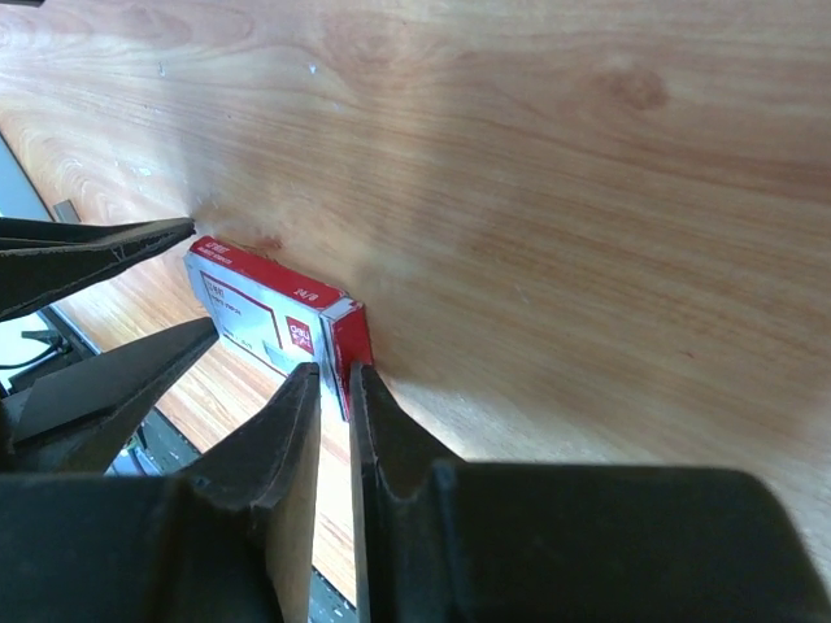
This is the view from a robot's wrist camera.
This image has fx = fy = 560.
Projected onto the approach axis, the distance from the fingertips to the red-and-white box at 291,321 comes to 1.2 cm.
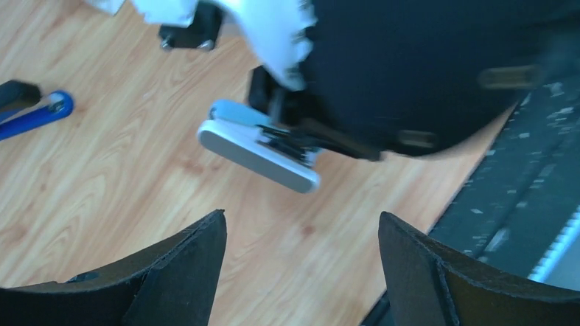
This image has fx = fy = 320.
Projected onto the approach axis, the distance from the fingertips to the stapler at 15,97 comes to 22.8 cm.
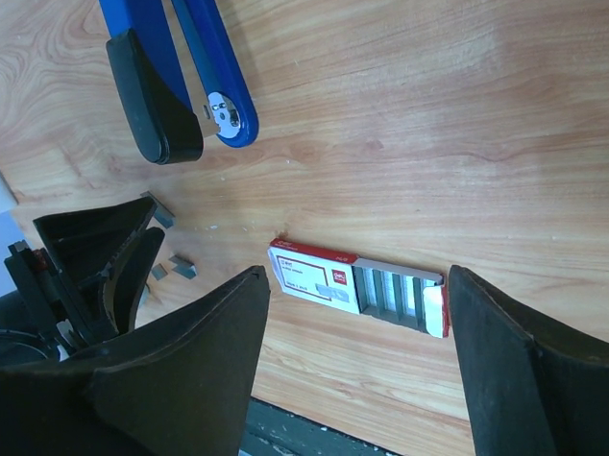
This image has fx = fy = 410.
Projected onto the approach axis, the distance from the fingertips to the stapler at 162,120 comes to 8.6 cm.
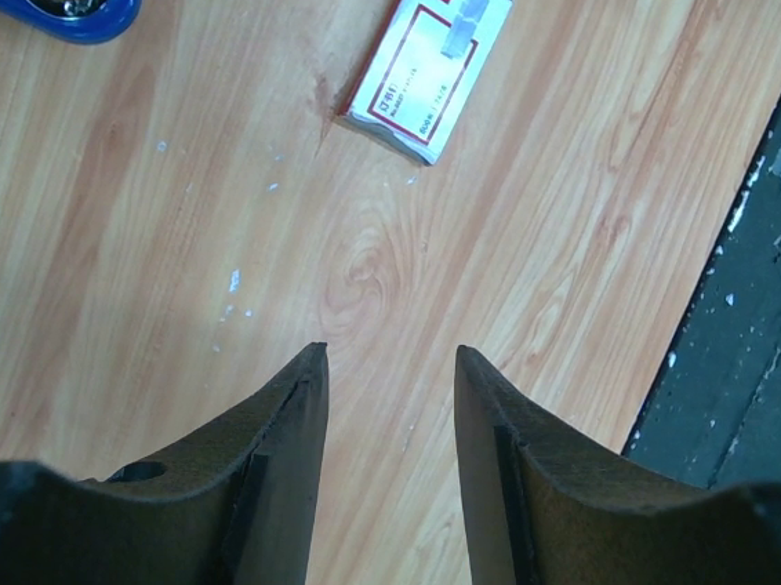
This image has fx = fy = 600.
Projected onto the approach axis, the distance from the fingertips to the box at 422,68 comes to 11.8 cm.
